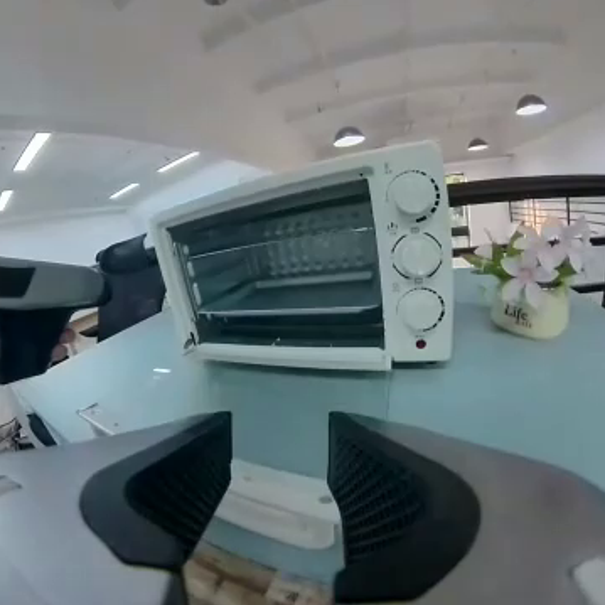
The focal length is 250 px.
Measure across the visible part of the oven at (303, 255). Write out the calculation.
True size ≈ 25.5 cm
Endpoints: (289, 172), (324, 370)
Size in pixels = √((324 − 289)² + (370 − 172)²) = 201 px
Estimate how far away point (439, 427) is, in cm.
20.9
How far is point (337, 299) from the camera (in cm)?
43.8
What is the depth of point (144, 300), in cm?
116.9
